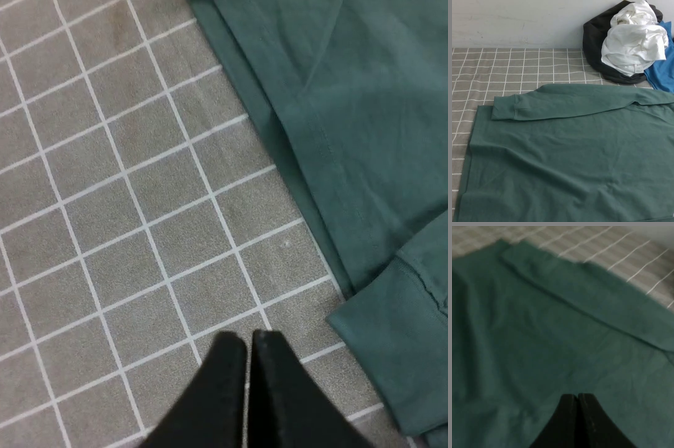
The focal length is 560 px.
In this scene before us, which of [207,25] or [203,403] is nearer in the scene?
[203,403]

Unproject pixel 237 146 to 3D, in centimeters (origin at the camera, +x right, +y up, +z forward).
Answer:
(0.8, 5.0, 36.5)

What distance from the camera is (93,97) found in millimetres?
390

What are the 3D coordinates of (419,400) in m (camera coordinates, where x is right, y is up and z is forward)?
(0.109, -0.099, 0.313)

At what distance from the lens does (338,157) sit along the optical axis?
349 mm

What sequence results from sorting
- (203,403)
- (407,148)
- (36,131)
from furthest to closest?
(36,131), (407,148), (203,403)

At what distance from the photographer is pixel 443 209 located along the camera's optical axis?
1.101 feet

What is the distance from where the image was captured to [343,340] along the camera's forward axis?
325 millimetres

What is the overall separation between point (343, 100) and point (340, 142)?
0.028 meters

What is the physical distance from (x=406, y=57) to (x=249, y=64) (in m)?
0.100

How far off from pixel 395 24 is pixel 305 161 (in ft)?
0.355

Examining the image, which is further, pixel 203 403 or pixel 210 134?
pixel 210 134

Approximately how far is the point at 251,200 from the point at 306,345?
3.78 inches

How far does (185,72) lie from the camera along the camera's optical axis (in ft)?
1.252

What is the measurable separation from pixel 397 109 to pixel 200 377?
0.974 ft

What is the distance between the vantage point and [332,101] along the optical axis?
35.7 cm

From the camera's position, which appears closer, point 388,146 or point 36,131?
point 388,146

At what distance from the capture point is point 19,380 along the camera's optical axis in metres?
0.361

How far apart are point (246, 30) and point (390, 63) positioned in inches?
3.80

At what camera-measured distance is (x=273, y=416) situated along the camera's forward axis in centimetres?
8.2

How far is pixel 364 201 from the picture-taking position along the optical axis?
1.125 feet

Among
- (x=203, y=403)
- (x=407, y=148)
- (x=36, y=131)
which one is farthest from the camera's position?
(x=36, y=131)

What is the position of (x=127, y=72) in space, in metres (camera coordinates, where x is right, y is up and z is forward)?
(-0.066, 0.104, 0.389)
